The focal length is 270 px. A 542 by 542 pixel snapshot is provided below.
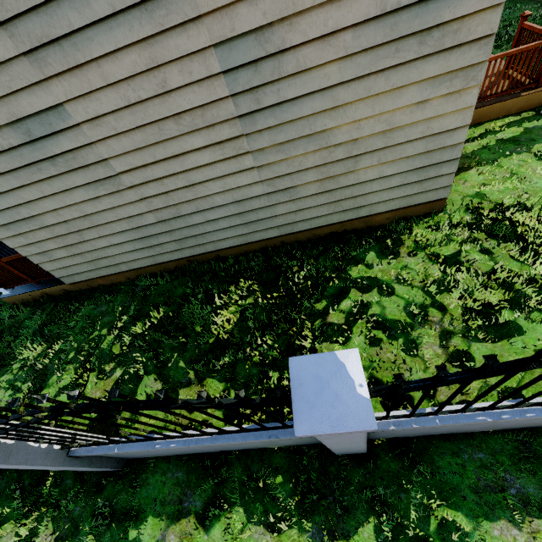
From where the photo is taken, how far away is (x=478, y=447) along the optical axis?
9.71 feet

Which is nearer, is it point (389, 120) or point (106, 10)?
point (106, 10)

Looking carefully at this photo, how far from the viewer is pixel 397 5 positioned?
2.75 meters

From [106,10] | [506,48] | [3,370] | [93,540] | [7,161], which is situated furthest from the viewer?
[506,48]

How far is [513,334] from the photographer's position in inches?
138

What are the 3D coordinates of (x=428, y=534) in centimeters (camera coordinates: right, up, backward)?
(156, -261, -268)

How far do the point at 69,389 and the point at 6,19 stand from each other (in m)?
5.21

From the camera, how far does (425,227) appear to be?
4816 millimetres

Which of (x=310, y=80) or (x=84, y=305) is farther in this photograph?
(x=84, y=305)

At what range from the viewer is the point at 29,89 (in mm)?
3197

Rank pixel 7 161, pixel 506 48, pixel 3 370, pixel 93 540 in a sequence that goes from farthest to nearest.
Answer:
pixel 506 48 → pixel 3 370 → pixel 7 161 → pixel 93 540

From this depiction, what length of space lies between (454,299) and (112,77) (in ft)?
17.2

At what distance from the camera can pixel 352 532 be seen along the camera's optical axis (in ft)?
9.30

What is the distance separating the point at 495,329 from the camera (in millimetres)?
3592

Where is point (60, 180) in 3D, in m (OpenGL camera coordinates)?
(-3.22, 1.38, -4.14)

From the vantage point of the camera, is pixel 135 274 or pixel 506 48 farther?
pixel 506 48

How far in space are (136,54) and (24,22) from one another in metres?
1.06

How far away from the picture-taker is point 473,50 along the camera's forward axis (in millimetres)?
3072

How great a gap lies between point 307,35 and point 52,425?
14.2 feet

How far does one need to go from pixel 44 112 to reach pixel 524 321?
264 inches

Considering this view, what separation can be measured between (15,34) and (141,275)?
13.1 feet

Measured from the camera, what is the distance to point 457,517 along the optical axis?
270cm

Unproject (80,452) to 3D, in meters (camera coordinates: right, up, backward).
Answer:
(-2.16, -2.07, -3.08)
